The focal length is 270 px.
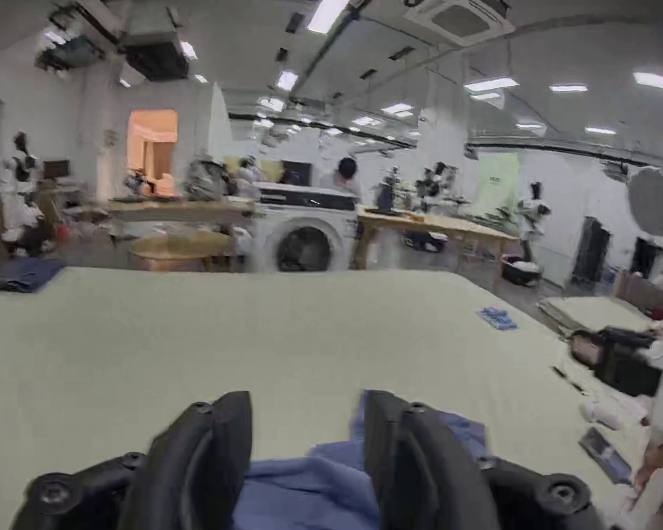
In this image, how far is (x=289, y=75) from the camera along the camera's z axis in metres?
5.79

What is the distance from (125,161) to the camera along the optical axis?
4.60 metres

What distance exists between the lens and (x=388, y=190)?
220.3 centimetres

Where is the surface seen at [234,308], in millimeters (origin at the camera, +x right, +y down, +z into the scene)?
(-264, 117, 688)

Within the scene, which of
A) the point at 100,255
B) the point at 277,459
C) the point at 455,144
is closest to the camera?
the point at 277,459

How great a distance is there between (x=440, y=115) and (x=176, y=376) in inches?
302.72

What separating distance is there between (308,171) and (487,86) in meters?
5.63

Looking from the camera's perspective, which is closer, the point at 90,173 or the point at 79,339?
the point at 79,339

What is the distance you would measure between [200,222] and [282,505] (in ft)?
5.02

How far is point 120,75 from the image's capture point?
374.8cm

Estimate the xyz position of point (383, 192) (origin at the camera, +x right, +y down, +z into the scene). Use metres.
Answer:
(0.445, -0.615, 2.199)

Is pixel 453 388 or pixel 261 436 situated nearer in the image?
pixel 261 436

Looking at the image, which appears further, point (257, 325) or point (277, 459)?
point (257, 325)

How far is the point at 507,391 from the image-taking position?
1.563ft

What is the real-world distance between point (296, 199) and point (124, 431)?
4.376 ft

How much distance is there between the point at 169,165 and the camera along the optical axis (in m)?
5.25

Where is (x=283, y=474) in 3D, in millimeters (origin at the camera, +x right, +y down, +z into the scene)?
(-57, 277, 278)

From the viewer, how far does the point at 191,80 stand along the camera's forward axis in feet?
15.15

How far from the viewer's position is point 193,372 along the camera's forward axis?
425 millimetres

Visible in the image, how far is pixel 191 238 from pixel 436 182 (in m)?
3.96

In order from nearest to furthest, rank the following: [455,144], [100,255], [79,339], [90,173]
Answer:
1. [79,339]
2. [100,255]
3. [90,173]
4. [455,144]

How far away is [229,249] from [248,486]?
157.8 cm

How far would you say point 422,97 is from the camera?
20.788 feet
